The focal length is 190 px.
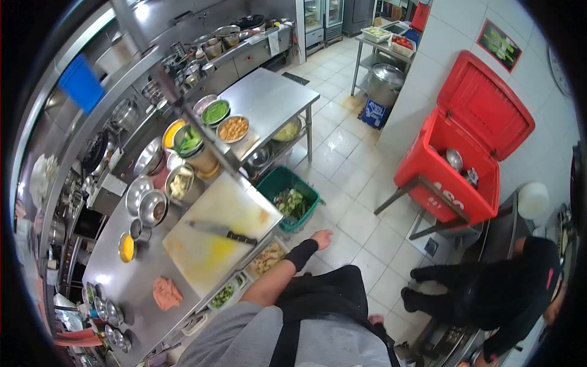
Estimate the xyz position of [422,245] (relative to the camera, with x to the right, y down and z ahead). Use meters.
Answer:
(1.188, 0.543, 1.453)

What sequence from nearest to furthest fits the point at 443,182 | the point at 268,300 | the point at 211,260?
the point at 268,300, the point at 211,260, the point at 443,182

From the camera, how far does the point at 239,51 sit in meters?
1.633

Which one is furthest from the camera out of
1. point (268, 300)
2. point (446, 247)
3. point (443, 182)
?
point (446, 247)

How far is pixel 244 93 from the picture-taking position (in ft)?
3.565

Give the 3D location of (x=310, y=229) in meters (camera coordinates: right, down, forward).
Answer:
(0.099, 0.347, 1.555)

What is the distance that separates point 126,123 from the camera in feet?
4.405

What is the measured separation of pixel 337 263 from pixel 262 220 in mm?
975

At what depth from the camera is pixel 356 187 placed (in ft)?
5.665

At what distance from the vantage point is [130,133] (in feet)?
4.062

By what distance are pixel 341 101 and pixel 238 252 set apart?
2194 millimetres

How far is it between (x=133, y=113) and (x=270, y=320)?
2.465 m

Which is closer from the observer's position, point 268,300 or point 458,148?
point 268,300

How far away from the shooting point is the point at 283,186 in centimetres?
149.2

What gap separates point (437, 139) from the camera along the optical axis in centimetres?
107.9

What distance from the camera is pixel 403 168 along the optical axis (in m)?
1.021

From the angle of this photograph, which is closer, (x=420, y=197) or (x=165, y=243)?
(x=165, y=243)

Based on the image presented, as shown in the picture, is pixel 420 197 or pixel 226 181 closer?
pixel 226 181

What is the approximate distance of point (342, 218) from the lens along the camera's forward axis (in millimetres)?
1619

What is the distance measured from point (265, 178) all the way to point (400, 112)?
124.4 centimetres

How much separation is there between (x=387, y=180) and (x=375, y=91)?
0.918 meters

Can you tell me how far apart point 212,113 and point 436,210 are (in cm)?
152.4

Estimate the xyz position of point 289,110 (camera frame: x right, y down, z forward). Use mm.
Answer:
(-50, -443, 1012)
